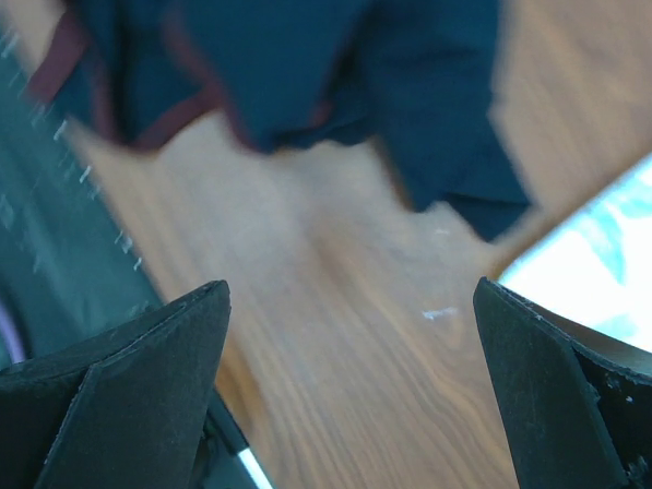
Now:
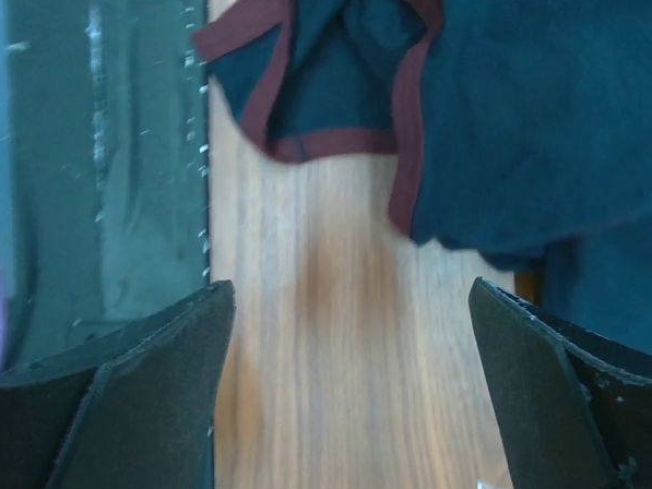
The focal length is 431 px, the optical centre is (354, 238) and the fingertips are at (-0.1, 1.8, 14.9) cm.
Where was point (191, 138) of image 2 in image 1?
[69, 176]
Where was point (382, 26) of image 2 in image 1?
[145, 10]
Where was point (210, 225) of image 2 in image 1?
[123, 228]
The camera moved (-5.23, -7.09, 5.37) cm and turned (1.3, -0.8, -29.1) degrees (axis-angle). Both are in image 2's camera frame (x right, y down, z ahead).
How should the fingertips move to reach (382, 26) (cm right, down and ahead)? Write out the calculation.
In image 1: (145, 10)
Lens distortion: small
Corrected for the turn = (145, 10) rotated by (-1.3, 0.8, 29.1) degrees = (287, -47)
Parallax in x = 287 − 382 = -95 px
Pixels from centre = 287 − 354 = -67 px
Depth = (focal length × move right − pixels from centre × move ahead) ÷ parallax = (431 × (-5.23) − (-67) × 5.37) ÷ (-95) = (-2254.13 − (-359.79)) ÷ (-95) = -1894.34 ÷ (-95) = 19.9 cm
Right of the camera = (x − centre x) × depth ÷ focal length = (382 − 354) × 19.9 ÷ 431 = 1.3 cm
Down from the camera = (y − centre y) × depth ÷ focal length = (26 − 238) × 19.9 ÷ 431 = -9.8 cm
Offset = (right, down, depth) − fingertips = (1.3, -9.8, 19.9) − (-0.1, 1.8, 14.9) = (1.4, -11.6, 5.0) cm
If I closed now, would that point be between the fingertips? no
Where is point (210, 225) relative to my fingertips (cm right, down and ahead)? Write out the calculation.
In image 1: (123, 228)
Lens distortion: small
Corrected for the turn = (123, 228) rotated by (-1.3, 0.8, 29.1) degrees = (162, 129)
Parallax in y = 129 − 225 = -96 px
Pixels from centre = 129 − 238 = -109 px
Depth = (focal length × move down − pixels from centre × move ahead) ÷ parallax = (431 × (-7.09) − (-109) × 5.37) ÷ (-96) = (-3055.79 − (-585.33)) ÷ (-96) = -2470.46 ÷ (-96) = 25.7 cm
Right of the camera = (x − centre x) × depth ÷ focal length = (210 − 354) × 25.7 ÷ 431 = -8.6 cm
Down from the camera = (y − centre y) × depth ÷ focal length = (225 − 238) × 25.7 ÷ 431 = -0.8 cm
Offset = (right, down, depth) − fingertips = (-8.6, -0.8, 25.7) − (-0.1, 1.8, 14.9) = (-8.5, -2.6, 10.8) cm
If I closed now, would that point be between the fingertips? no
